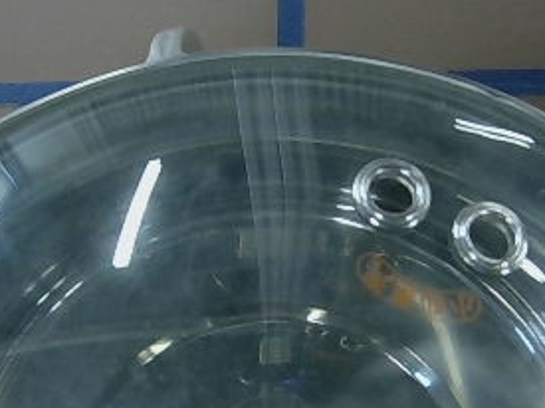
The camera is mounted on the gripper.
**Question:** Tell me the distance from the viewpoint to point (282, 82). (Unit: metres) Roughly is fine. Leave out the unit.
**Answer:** 0.21

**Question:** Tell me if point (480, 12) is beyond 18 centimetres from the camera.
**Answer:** yes

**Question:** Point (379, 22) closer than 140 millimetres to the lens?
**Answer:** no

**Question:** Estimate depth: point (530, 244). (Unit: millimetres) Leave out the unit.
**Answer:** 210

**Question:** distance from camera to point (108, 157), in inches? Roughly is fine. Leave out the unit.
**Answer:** 8

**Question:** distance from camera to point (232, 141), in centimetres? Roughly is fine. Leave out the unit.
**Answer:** 22

